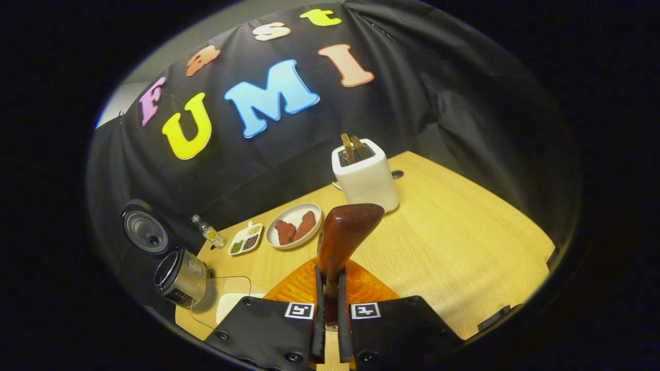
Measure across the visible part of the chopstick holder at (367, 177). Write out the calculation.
Real span ≈ 11.8 cm
Edges: (339, 188), (391, 170)
Span in pixels = √((391 - 339)² + (188 - 170)²) = 55 px
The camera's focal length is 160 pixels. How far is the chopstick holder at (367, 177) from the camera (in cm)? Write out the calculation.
Distance from the camera = focal length · real span / span in pixels = 160 · 11.8 / 55 = 34.3 cm
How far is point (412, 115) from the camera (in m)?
0.64
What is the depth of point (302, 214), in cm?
54.8
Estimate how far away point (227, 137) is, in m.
0.61
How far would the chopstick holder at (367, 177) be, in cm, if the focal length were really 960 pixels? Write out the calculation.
Distance from the camera = focal length · real span / span in pixels = 960 · 11.8 / 55 = 206.0 cm
